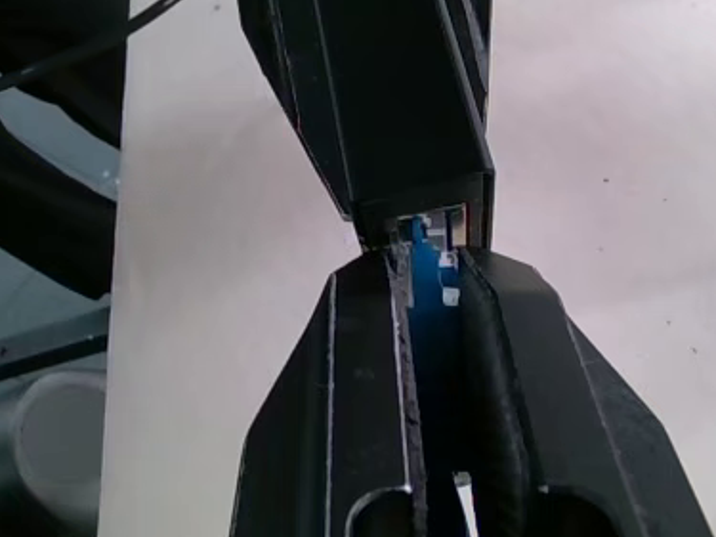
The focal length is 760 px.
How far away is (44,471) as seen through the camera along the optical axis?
0.429 m

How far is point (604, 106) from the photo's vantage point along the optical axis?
0.248 m

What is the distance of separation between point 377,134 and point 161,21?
26.3 centimetres

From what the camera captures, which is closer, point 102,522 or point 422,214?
point 422,214

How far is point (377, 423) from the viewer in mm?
64

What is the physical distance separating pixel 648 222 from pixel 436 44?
0.147 m

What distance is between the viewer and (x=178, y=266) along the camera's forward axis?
263 millimetres

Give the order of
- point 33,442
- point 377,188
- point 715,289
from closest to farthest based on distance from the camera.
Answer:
point 377,188 → point 715,289 → point 33,442

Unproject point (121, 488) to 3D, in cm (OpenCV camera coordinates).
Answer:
(-7.3, 6.7, 23.5)

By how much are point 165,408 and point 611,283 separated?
142mm

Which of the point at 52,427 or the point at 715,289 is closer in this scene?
the point at 715,289

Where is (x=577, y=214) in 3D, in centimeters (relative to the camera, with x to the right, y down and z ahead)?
(6.8, -1.7, 23.3)

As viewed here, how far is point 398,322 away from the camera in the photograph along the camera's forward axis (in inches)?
2.98

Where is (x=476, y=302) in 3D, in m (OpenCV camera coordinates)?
(0.013, 0.004, 0.080)

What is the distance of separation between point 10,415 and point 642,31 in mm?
383

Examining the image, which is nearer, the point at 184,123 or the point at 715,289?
the point at 715,289

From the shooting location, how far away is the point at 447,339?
8.5 cm

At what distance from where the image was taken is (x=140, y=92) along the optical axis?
31.5cm

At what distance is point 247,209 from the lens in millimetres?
263

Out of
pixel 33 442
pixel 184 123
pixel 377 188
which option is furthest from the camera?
pixel 33 442

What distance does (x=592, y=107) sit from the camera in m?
0.249

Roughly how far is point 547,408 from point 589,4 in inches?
9.53
